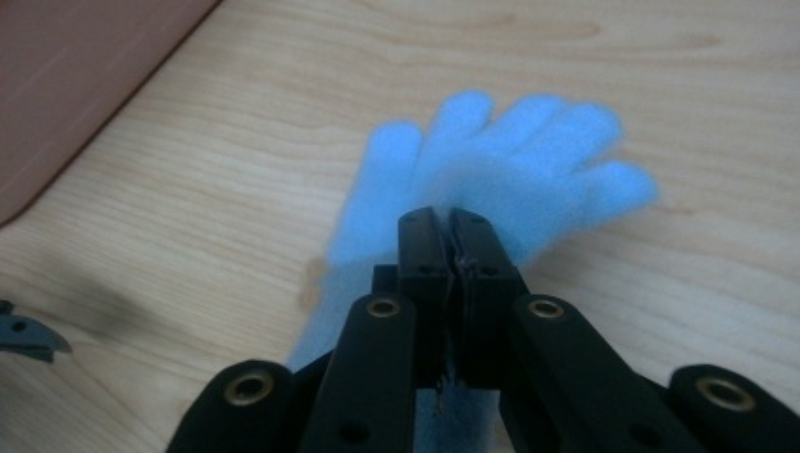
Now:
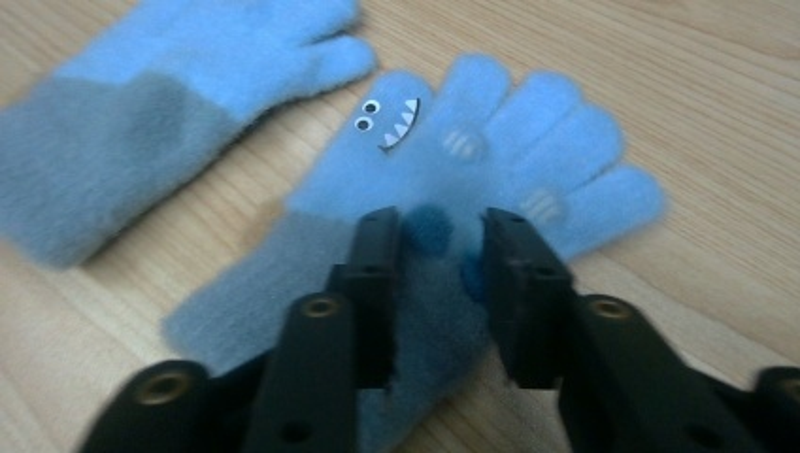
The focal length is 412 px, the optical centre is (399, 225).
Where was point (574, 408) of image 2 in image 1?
on the gripper
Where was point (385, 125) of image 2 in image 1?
moved
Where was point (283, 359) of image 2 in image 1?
on the gripper
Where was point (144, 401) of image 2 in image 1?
on the gripper
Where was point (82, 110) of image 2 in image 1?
hidden
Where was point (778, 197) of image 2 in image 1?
out of view
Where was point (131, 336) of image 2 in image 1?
out of view
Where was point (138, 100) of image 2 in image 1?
hidden
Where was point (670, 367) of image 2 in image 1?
on the gripper
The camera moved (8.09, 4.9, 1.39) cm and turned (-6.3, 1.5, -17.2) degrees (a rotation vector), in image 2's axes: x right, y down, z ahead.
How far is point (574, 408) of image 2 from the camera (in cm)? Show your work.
Same point in image 1: it moves with the camera, so can't triangulate
Estimated depth ≈ 6.6 cm
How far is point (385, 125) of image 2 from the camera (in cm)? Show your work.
Same point in image 1: it moved, so can't triangulate
Estimated depth ≈ 11.7 cm
